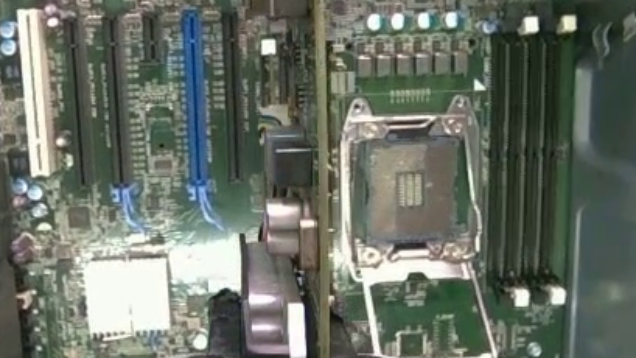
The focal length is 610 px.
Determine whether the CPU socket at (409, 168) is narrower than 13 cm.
yes

